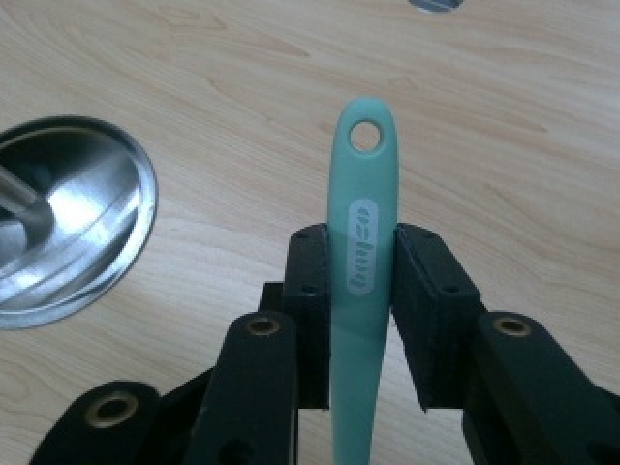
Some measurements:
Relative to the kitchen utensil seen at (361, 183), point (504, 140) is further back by 18.3 cm.
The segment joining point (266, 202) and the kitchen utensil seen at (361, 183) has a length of 18.0 cm.
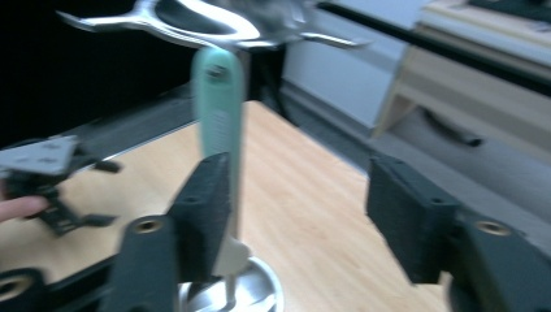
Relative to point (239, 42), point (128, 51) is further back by 134.5 cm.
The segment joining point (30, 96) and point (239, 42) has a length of 161.0 cm.
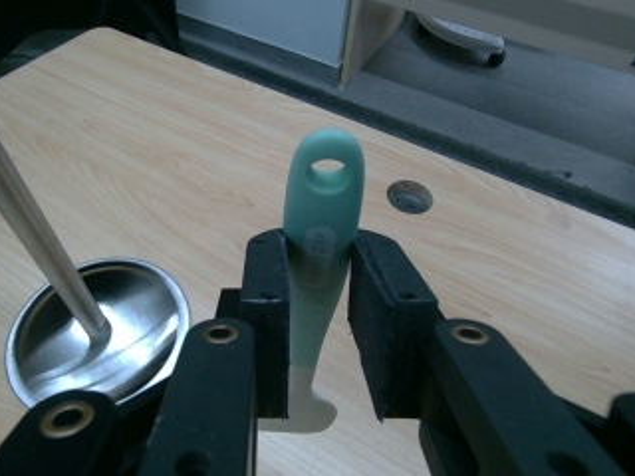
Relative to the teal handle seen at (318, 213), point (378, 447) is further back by 21.9 cm.
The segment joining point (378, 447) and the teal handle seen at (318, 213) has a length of 27.3 cm.
